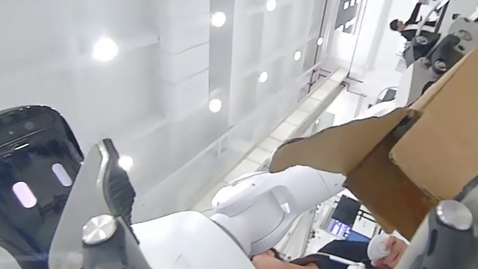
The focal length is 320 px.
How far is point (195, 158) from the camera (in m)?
5.378
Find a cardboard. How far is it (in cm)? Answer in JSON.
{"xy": [404, 160], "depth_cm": 16.3}
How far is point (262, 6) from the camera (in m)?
5.668
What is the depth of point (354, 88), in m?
6.758
